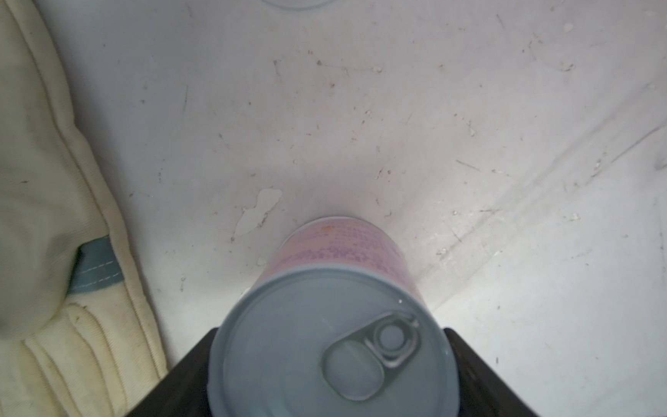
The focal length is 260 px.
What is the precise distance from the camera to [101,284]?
13.5 cm

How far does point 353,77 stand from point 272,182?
0.205ft

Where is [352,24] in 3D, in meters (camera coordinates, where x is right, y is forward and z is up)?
(0.009, 0.117, 0.080)

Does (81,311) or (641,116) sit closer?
(641,116)

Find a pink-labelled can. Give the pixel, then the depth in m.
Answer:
(332, 360), 0.066 m

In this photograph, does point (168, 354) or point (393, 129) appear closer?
point (393, 129)

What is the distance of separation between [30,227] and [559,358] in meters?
0.277

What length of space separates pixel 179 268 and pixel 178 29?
11.6cm

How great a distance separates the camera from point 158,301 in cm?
15.0

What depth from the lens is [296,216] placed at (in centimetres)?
13.6

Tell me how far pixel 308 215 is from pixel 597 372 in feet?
0.566

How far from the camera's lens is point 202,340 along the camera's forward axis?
0.070 metres

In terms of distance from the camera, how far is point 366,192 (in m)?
0.131

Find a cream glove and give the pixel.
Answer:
(33, 209)

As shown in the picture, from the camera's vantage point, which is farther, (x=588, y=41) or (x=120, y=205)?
(x=120, y=205)

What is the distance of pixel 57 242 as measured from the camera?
127mm

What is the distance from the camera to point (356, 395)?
6.7 centimetres

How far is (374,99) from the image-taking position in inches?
4.81

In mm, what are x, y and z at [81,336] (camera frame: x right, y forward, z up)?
(-136, 143, -65)
